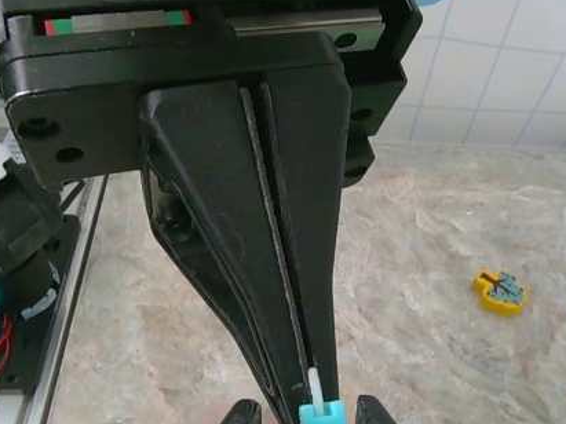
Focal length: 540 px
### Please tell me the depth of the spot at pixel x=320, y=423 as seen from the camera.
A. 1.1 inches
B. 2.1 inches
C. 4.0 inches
C

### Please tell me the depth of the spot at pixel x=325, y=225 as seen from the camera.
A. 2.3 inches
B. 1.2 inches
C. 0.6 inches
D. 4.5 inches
D

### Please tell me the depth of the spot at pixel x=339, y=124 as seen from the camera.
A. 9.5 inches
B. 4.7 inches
B

